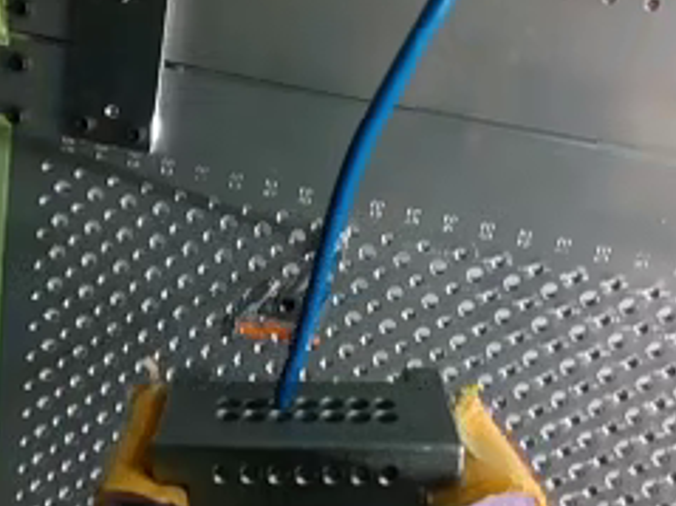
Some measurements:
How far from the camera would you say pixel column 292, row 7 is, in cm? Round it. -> 45 cm
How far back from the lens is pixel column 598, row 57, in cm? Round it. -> 43 cm
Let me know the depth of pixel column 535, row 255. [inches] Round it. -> 18 in
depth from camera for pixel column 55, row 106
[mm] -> 476 mm
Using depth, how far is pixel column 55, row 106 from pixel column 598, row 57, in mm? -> 290 mm
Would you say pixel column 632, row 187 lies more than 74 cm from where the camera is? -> no
